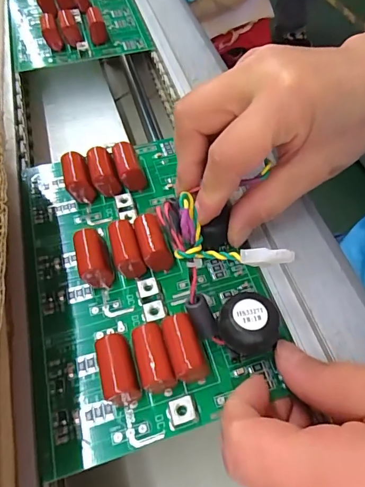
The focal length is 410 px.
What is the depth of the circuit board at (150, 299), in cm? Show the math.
Opposite edges: (57, 162), (107, 464)
Physical span ≈ 16.8 cm
Span in pixels = √((107 − 57)² + (464 − 162)²) = 306 px
Distance from the camera = focal length × physical span ÷ span in pixels = 410 × 16.8 ÷ 306 = 22.5 cm
